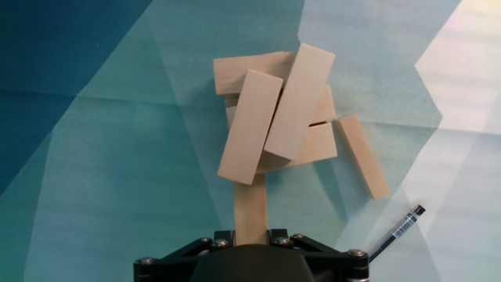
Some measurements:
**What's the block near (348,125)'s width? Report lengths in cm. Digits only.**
2

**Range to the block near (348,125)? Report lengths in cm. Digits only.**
30

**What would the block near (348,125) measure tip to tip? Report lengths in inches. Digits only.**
3

